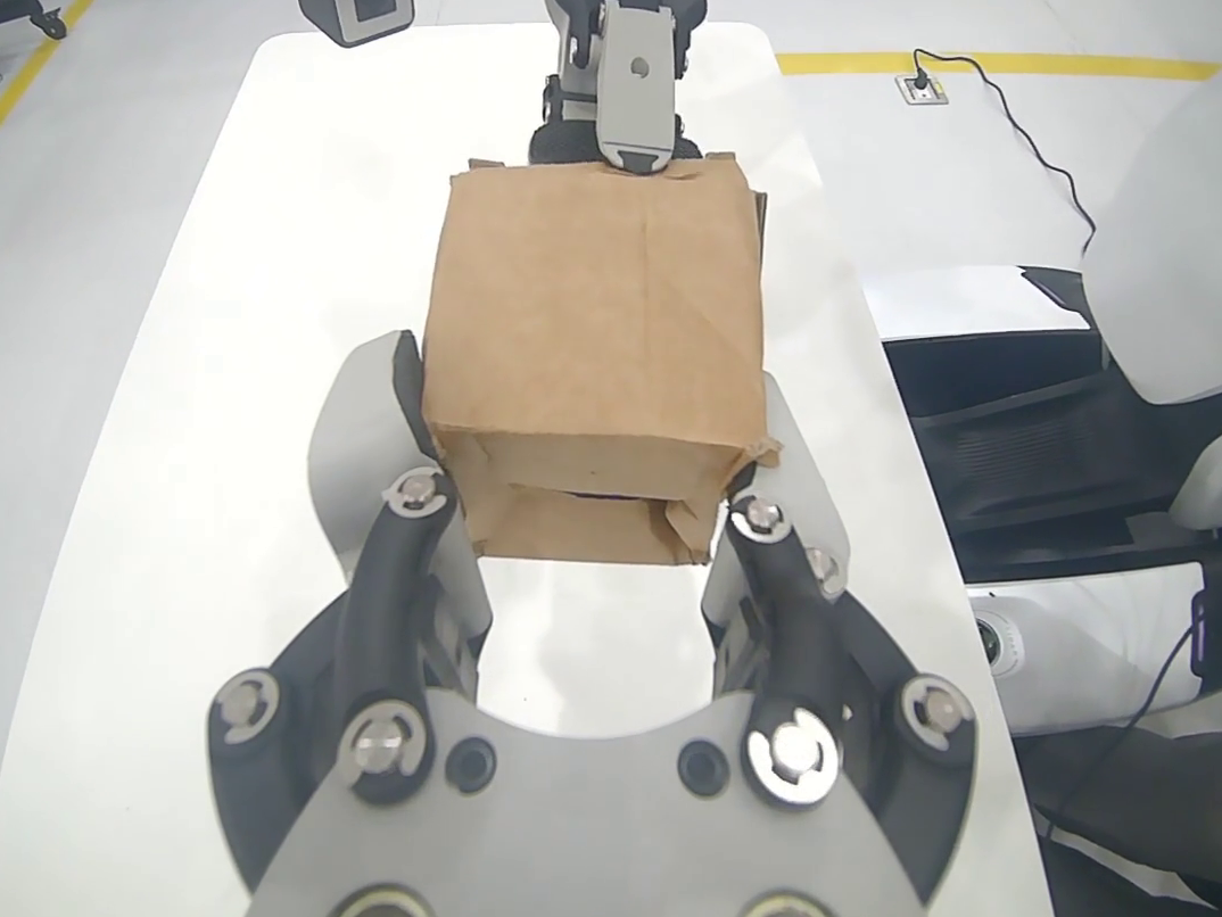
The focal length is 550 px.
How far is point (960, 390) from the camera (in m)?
0.736
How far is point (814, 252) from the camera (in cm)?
47.3
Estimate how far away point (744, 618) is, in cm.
8.5
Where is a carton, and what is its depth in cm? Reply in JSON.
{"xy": [594, 321], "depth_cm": 11.0}
